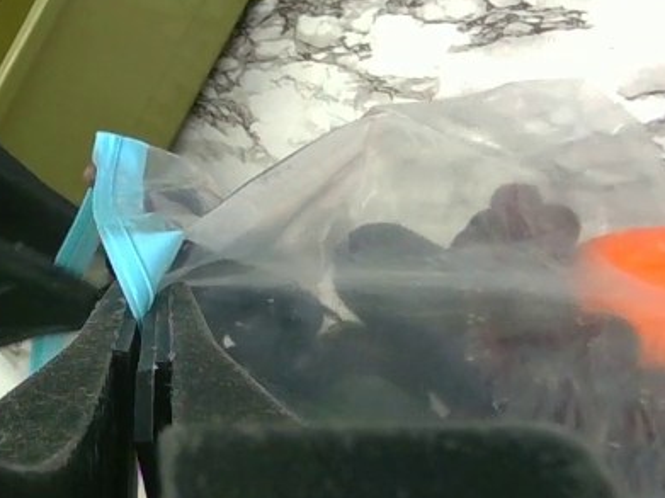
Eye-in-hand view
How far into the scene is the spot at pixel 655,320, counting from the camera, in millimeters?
318mm.
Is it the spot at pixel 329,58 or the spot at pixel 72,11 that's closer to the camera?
The spot at pixel 72,11 is closest.
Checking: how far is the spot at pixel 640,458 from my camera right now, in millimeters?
Depth: 307mm.
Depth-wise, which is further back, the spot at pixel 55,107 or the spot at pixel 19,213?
Farther: the spot at pixel 55,107
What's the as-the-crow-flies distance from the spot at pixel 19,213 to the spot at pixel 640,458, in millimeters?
Best guess: 248mm.
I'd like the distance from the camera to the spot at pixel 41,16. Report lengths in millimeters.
359mm, roughly.
